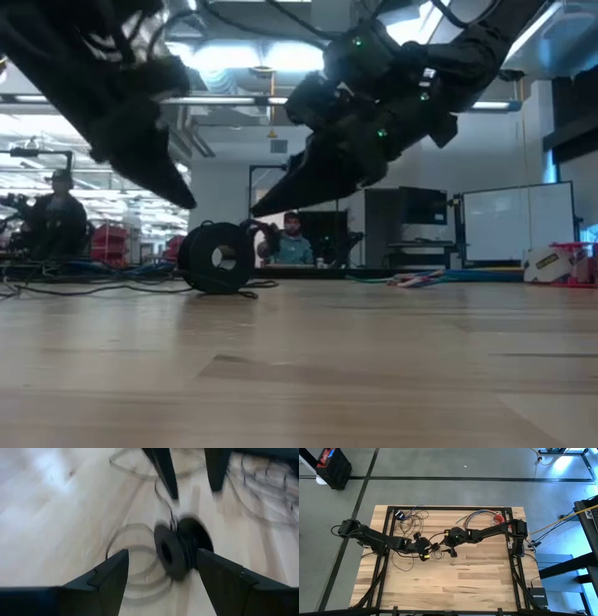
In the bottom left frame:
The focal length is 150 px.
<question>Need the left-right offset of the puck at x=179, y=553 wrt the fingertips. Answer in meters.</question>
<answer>Right by 0.020 meters</answer>
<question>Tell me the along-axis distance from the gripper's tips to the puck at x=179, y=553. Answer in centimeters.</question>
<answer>Roughly 3.5 centimeters</answer>
